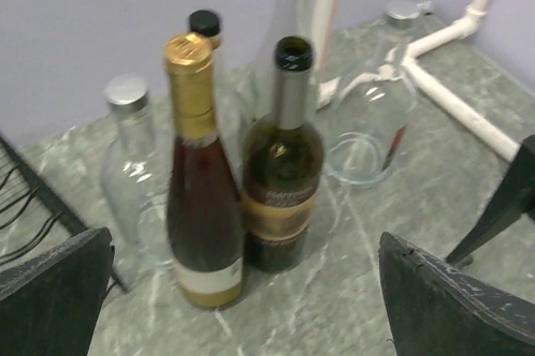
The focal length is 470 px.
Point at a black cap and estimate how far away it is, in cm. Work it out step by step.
Location: (293, 55)
Edge pixels: (275, 54), (313, 54)
Size in the image = 313 - 275 = 38 px
Actual size: about 2.6 cm
Depth = focal length * actual size / size in the image = 470 * 2.6 / 38 = 32.2 cm
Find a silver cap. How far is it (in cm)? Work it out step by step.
Location: (126, 92)
Edge pixels: (105, 99), (147, 89)
Size in the image = sqrt((147 - 105)^2 + (99 - 89)^2) = 43 px
Actual size: about 3.3 cm
Depth = focal length * actual size / size in the image = 470 * 3.3 / 43 = 36.1 cm
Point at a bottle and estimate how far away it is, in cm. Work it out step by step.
Location: (285, 151)
Edge pixels: (243, 152), (323, 156)
Size in the image = sqrt((323 - 243)^2 + (156 - 152)^2) = 80 px
Actual size: about 6.9 cm
Depth = focal length * actual size / size in the image = 470 * 6.9 / 80 = 40.5 cm
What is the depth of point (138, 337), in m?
0.487
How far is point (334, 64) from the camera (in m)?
0.758
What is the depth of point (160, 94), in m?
0.697
